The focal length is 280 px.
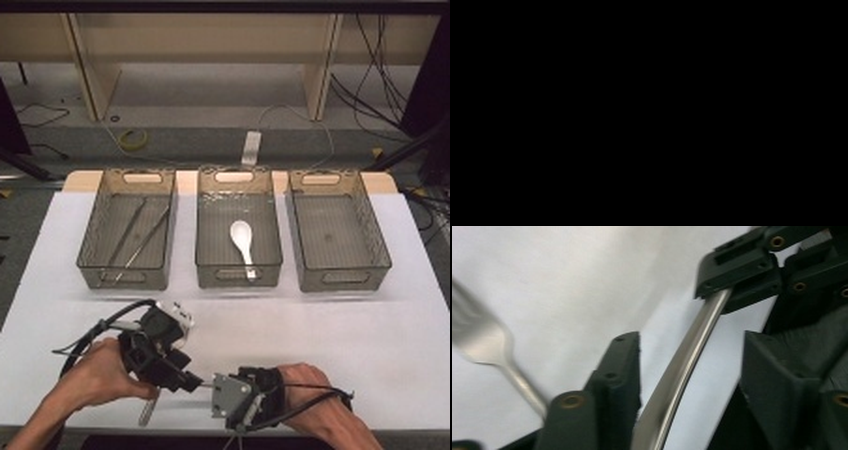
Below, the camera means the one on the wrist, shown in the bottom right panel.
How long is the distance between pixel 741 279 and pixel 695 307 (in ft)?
0.194

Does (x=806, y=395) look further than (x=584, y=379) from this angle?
No

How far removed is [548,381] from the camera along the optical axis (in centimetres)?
15.8

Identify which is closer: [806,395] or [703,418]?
[806,395]

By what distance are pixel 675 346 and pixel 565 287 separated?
0.245 feet

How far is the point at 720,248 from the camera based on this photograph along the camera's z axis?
13.7cm

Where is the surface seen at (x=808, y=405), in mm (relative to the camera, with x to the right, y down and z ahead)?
(39, 16, 65)

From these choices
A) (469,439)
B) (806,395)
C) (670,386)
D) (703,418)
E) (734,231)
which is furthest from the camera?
(734,231)

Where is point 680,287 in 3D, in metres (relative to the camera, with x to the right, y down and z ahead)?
(0.020, -0.034, 0.183)

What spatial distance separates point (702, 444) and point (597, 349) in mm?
87

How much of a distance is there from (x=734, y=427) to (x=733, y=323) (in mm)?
99

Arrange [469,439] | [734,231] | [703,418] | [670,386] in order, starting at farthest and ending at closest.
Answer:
[734,231] → [703,418] → [469,439] → [670,386]

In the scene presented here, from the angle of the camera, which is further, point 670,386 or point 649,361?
point 649,361

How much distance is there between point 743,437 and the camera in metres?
0.236

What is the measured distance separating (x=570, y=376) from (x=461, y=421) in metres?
0.056

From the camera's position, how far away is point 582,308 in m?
0.167

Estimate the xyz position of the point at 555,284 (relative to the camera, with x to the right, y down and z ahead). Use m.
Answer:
(-0.055, -0.031, 0.166)

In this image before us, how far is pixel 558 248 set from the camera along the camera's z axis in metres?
0.169

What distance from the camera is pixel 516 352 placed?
157 mm

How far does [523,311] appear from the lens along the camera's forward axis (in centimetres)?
16.0

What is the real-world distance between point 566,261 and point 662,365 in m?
0.085

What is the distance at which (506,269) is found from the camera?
0.529ft

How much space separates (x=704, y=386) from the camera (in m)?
0.178
